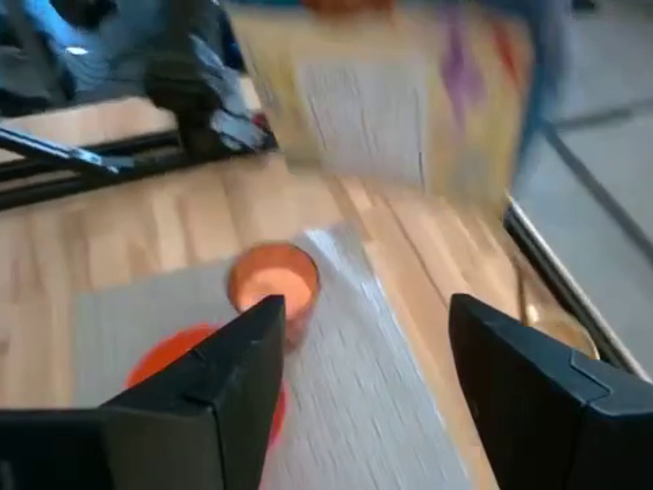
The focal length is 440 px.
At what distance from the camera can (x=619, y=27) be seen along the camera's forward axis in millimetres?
2583

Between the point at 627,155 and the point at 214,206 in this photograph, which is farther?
the point at 627,155

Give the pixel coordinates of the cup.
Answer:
[274, 278]

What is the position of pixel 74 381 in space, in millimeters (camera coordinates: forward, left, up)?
(478, 272, -147)

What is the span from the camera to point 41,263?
56.1 cm

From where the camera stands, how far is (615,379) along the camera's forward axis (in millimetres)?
64

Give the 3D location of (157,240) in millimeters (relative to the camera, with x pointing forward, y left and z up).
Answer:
(588, 223, 6)

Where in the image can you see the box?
[407, 95]

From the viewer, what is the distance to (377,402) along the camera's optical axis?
0.47 m

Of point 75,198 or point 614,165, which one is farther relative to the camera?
point 614,165

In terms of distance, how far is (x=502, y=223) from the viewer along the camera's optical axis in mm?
622

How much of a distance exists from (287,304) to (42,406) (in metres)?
0.28

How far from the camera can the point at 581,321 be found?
53.0 centimetres

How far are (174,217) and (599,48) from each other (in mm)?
2773

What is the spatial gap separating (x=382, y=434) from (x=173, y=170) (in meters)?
0.46

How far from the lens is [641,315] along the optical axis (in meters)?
1.51

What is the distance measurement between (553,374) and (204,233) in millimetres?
567

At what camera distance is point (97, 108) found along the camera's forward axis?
2.393ft

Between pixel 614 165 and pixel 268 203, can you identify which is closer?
pixel 268 203
